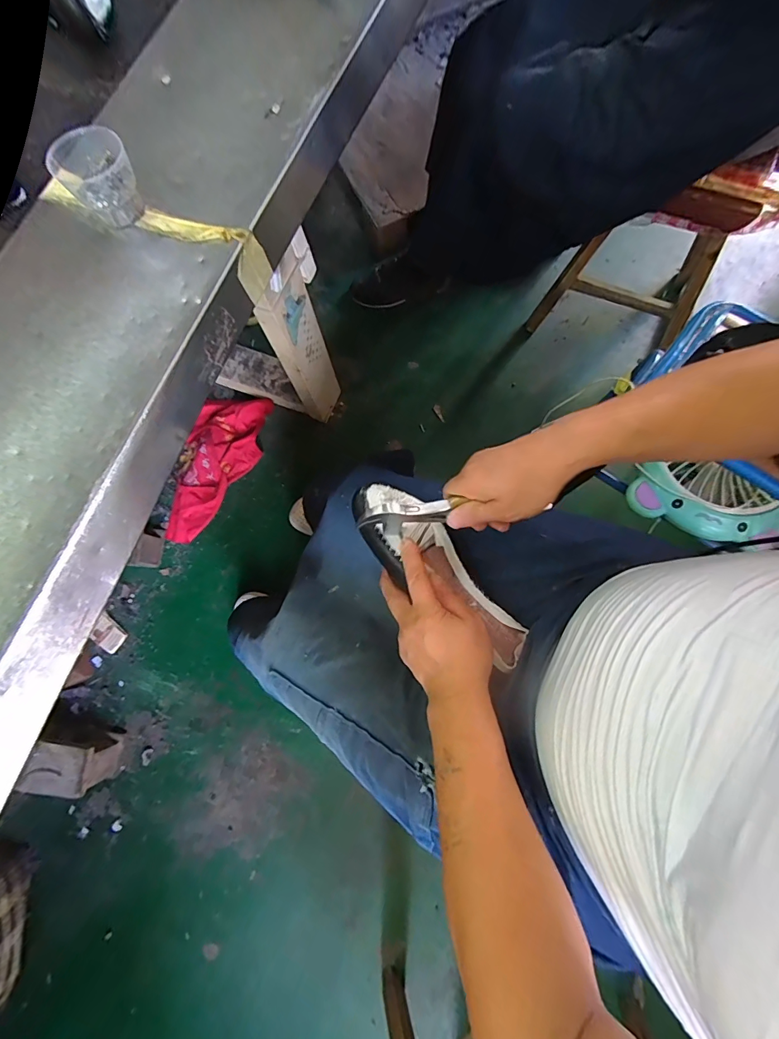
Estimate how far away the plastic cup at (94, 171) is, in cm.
37.8
